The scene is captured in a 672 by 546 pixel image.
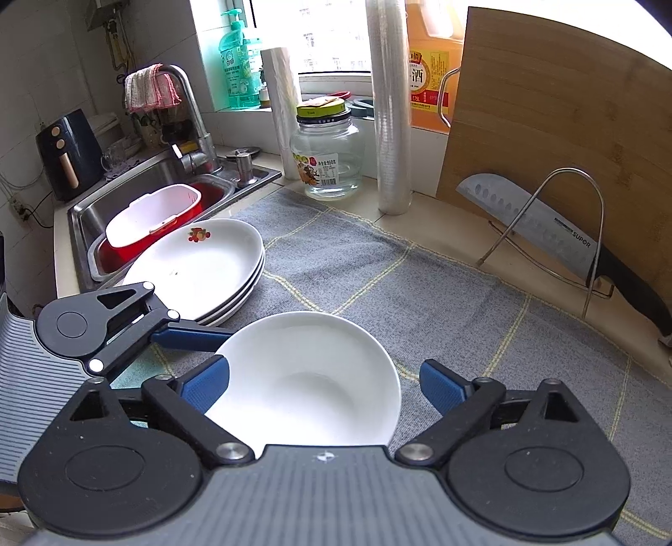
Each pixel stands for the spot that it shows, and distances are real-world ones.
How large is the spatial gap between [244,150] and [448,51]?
516 millimetres

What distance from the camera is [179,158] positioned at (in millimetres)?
608

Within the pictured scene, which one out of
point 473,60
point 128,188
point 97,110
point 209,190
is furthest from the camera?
point 97,110

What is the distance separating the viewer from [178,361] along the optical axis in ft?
0.939

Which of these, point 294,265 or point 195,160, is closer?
point 294,265

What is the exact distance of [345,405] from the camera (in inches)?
5.85

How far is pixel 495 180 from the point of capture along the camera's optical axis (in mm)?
277

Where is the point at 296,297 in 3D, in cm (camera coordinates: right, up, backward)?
(-3.0, -0.9, -33.1)

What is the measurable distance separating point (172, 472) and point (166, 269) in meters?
0.375

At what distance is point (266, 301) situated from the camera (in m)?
0.326

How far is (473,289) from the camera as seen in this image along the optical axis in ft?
1.009

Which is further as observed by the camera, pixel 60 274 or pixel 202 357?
pixel 60 274

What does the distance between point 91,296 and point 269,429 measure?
0.403 feet

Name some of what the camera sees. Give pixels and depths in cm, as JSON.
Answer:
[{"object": "white bowl", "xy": [307, 378], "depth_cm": 16.4}, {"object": "sink", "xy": [139, 189], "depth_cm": 85.1}, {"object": "grey checked cloth", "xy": [420, 294], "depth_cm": 31.3}]

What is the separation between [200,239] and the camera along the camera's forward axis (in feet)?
1.280

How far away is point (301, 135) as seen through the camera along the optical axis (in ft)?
1.394

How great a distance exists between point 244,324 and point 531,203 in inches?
12.49

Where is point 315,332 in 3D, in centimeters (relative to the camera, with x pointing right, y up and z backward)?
(-0.5, -2.3, -16.6)
